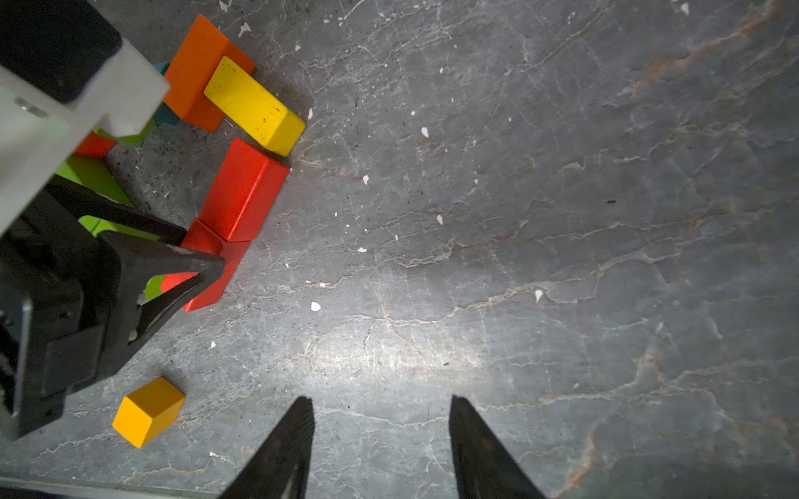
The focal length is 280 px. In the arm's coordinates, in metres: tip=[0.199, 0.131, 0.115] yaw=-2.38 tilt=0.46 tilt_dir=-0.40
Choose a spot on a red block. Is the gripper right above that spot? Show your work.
Red block: at (245, 189)
Going straight down, the gripper lands at: (417, 319)
Error right in the picture ≈ -0.112 m
Error up in the picture ≈ 0.082 m
Picture right, in the arm's axes = (cos(yaw), sin(yaw)) = (cos(-2.38), sin(-2.38)) = (-0.724, -0.690)
Picture up, in the arm's axes = (-sin(yaw), cos(yaw)) = (0.690, -0.724)
Move = error right · picture right + error up · picture up = -0.112 · (-0.724, -0.690) + 0.082 · (0.690, -0.724) = (0.138, 0.018) m
Goal = tip + move = (0.199, 0.131) + (0.138, 0.018) = (0.337, 0.149) m
Distance to move = √(0.138² + 0.018²) = 0.139 m
Lined up (within 0.02 m)? 0.139 ≥ 0.02, so no
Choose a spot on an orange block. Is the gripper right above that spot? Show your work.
Orange block: at (206, 45)
Going straight down, the gripper lands at: (417, 319)
Error right in the picture ≈ -0.138 m
Error up in the picture ≈ 0.170 m
Picture right, in the arm's axes = (cos(yaw), sin(yaw)) = (cos(-2.38), sin(-2.38)) = (-0.724, -0.690)
Picture up, in the arm's axes = (-sin(yaw), cos(yaw)) = (0.690, -0.724)
Move = error right · picture right + error up · picture up = -0.138 · (-0.724, -0.690) + 0.170 · (0.690, -0.724) = (0.217, -0.028) m
Goal = tip + move = (0.199, 0.131) + (0.217, -0.028) = (0.416, 0.103) m
Distance to move = √(0.217² + (-0.028)²) = 0.219 m
Lined up (within 0.02 m)? 0.219 ≥ 0.02, so no
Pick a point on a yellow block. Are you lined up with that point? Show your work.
Yellow block: at (259, 113)
Going straight down, the gripper lands at: (417, 319)
Error right in the picture ≈ -0.101 m
Error up in the picture ≈ 0.128 m
Picture right, in the arm's axes = (cos(yaw), sin(yaw)) = (cos(-2.38), sin(-2.38)) = (-0.724, -0.690)
Picture up, in the arm's axes = (-sin(yaw), cos(yaw)) = (0.690, -0.724)
Move = error right · picture right + error up · picture up = -0.101 · (-0.724, -0.690) + 0.128 · (0.690, -0.724) = (0.161, -0.023) m
Goal = tip + move = (0.199, 0.131) + (0.161, -0.023) = (0.360, 0.108) m
Distance to move = √(0.161² + (-0.023)²) = 0.163 m
Lined up (within 0.02 m)? 0.163 ≥ 0.02, so no
